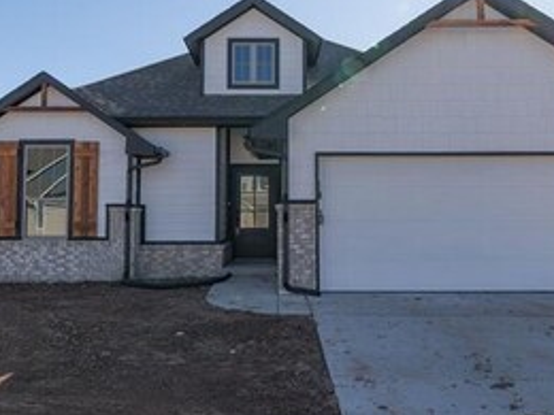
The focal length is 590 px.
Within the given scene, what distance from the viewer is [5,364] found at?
6.66 metres

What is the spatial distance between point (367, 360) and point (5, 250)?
27.6ft

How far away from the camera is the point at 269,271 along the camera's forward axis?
12.8 metres

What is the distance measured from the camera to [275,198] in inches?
558

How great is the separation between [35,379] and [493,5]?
30.1 ft

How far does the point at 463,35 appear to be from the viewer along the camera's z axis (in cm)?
1010

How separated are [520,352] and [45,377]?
17.3ft

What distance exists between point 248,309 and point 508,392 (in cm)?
427

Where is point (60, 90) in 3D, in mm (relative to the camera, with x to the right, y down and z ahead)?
(-4393, -2391, 11851)

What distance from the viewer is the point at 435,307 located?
9045 millimetres

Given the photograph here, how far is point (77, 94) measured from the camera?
38.9 ft

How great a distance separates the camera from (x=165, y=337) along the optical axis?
7.75m

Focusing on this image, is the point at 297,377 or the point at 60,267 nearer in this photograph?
the point at 297,377

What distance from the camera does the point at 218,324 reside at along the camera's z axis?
829 cm

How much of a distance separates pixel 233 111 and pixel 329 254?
14.9 feet

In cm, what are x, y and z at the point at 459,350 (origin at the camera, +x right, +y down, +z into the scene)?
(211, 164, 701)

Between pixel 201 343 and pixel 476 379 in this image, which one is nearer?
pixel 476 379

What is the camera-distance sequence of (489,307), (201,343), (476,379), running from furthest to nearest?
(489,307), (201,343), (476,379)

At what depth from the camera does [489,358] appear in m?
6.72

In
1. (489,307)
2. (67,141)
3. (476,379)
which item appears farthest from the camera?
(67,141)

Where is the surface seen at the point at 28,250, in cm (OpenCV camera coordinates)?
(-504, 84, 1199)

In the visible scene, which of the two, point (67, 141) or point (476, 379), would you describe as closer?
point (476, 379)

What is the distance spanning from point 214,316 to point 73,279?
4.52 m
